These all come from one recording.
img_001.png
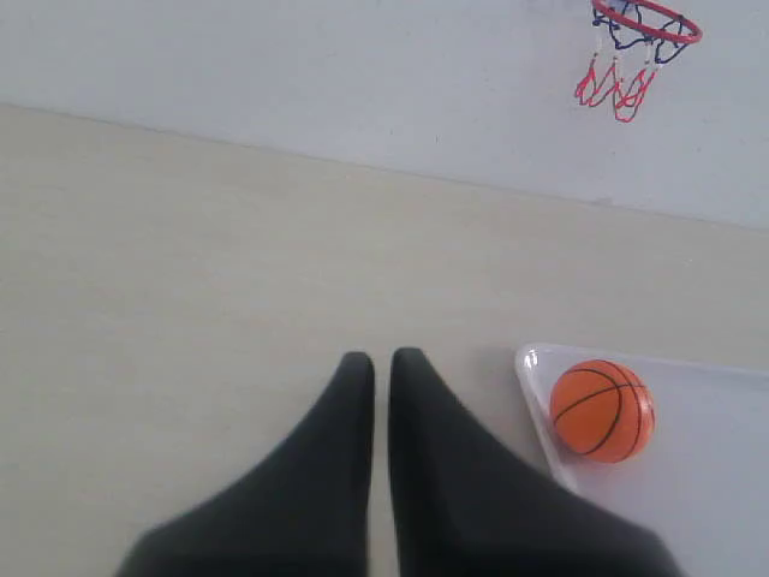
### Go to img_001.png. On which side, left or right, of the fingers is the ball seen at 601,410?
Right

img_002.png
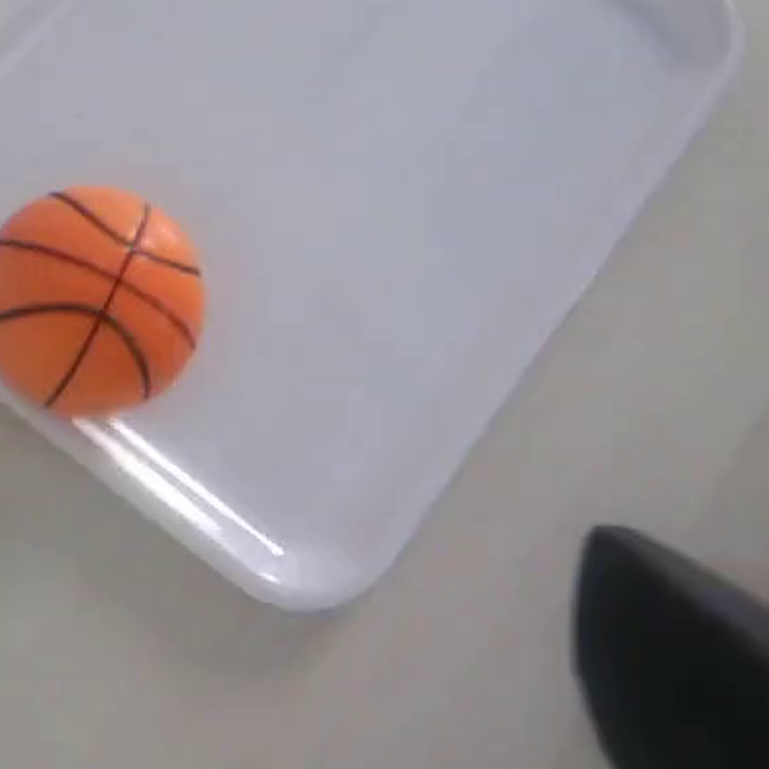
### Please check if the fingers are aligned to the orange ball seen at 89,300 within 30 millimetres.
Nope

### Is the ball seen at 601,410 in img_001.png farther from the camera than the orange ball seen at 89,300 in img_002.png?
Yep

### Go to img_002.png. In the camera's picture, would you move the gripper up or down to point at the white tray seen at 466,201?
Up

